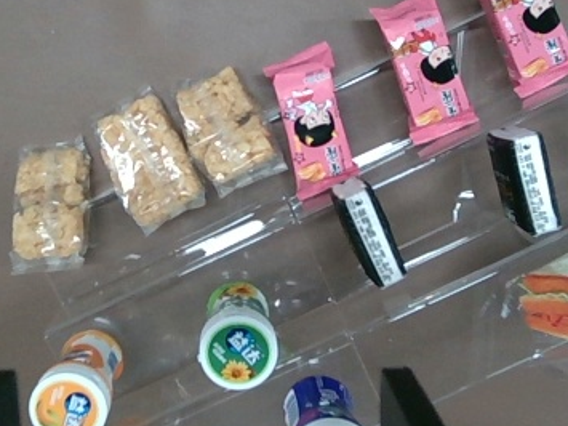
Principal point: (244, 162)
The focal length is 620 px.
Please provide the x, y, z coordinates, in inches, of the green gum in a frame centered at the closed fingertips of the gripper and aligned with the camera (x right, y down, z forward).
(0.3, 2.9, 11.1)

